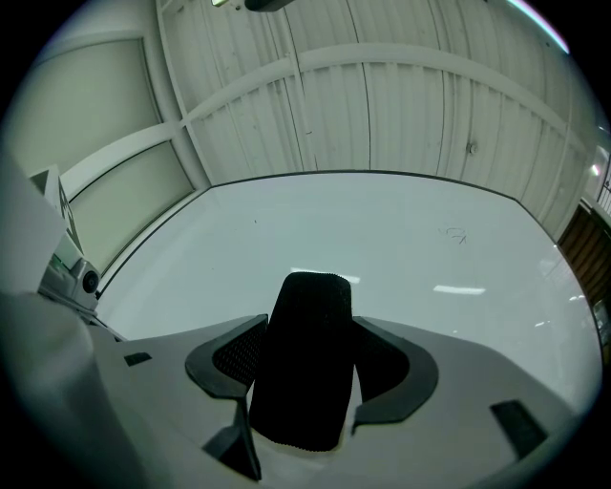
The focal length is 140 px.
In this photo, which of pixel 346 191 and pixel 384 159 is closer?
pixel 346 191

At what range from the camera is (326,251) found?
0.167 metres

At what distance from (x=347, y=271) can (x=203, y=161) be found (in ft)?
7.840

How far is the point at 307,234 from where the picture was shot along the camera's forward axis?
0.639 ft

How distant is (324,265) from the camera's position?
0.153 meters

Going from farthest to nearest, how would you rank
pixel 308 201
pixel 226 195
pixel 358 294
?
pixel 226 195 > pixel 308 201 > pixel 358 294

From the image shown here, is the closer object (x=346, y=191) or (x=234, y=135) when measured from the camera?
(x=346, y=191)

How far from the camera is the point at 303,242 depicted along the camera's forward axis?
18.4cm

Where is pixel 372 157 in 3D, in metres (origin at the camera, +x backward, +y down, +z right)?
(-1.206, -0.837, 0.639)

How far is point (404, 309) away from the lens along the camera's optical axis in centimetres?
10.3

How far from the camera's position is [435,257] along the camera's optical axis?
0.133m

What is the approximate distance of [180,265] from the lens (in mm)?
191

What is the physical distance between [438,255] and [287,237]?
0.192 meters

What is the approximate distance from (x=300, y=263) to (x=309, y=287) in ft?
0.187

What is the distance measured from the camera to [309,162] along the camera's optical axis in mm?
1363

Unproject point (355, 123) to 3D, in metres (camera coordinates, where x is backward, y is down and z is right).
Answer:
(-1.044, -1.080, 0.440)

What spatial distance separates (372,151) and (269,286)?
5.033 ft
